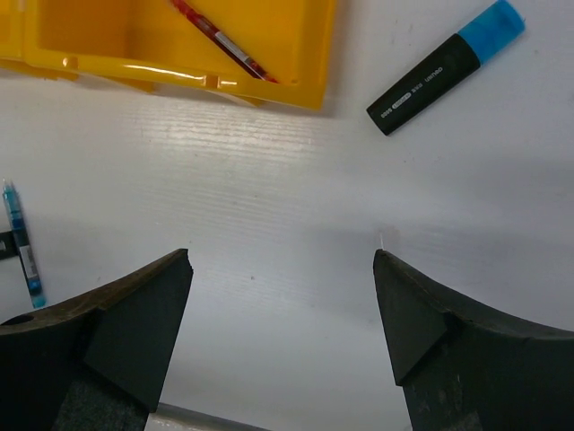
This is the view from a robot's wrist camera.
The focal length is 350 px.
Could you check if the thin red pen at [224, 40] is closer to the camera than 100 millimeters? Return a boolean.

False

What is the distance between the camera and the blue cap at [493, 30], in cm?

21.6 centimeters

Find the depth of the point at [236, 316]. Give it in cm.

29.5 centimeters

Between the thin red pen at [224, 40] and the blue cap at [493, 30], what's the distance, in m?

0.179 meters

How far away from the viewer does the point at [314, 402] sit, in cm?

29.3 centimeters

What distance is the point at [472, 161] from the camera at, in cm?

24.4 centimeters

